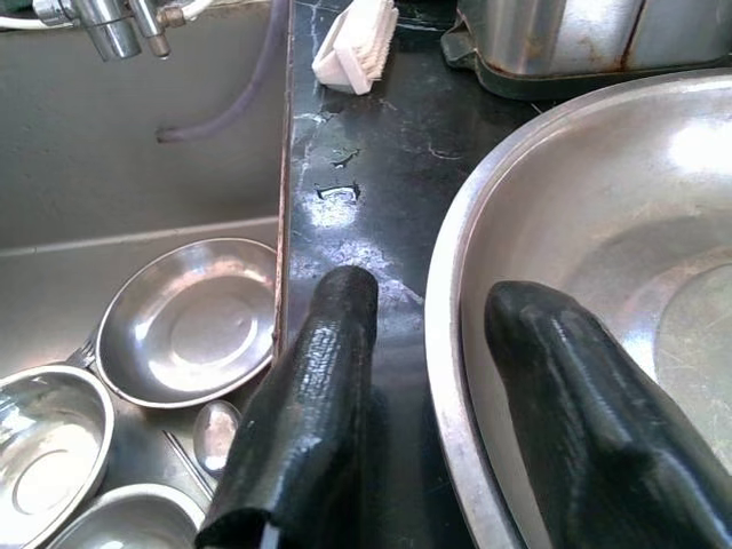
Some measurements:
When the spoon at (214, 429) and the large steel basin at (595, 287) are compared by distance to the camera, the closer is the large steel basin.
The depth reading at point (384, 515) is 4 inches.
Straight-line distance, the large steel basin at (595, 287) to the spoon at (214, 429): 11 inches.
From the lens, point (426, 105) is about 8 inches away.
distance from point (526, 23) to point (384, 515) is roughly 7 inches
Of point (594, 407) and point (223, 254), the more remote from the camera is point (223, 254).
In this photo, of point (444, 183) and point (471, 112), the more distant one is point (471, 112).
